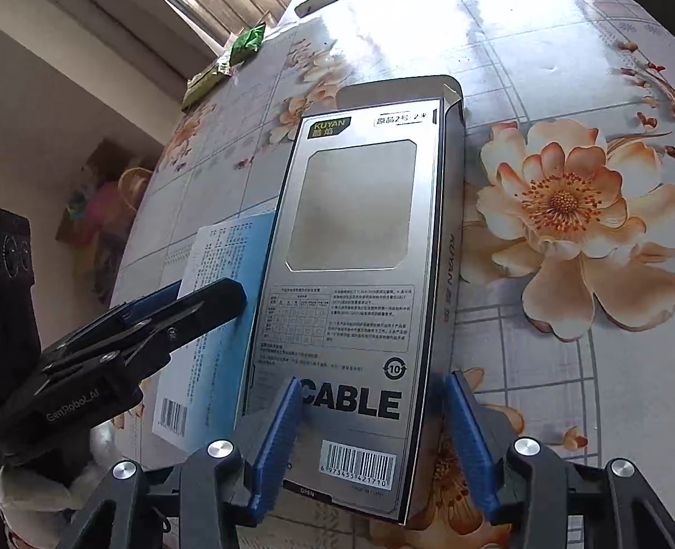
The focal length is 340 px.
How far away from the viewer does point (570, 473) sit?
0.057 meters

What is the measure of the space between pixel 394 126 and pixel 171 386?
0.549ft

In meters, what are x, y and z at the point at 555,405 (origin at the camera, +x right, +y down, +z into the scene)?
(0.076, 0.045, 0.096)

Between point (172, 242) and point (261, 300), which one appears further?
point (172, 242)

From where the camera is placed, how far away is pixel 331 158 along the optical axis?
0.506 feet

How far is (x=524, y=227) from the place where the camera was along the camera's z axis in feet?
0.417

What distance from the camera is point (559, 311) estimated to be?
0.108m

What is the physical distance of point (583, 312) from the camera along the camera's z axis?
0.102 metres

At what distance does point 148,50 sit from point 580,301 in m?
1.421

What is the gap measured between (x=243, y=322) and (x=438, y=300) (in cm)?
8.4

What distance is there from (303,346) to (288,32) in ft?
1.465

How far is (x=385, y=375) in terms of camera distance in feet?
0.345

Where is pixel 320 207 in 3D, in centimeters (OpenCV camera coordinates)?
(-0.8, -2.9, 14.6)

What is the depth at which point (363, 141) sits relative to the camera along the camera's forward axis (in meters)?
0.150

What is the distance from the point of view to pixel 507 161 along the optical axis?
142 mm

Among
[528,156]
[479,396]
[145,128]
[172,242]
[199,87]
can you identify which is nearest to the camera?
[479,396]

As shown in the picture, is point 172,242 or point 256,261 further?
point 172,242

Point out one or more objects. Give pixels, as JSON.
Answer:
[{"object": "cable box", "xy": [357, 265]}]
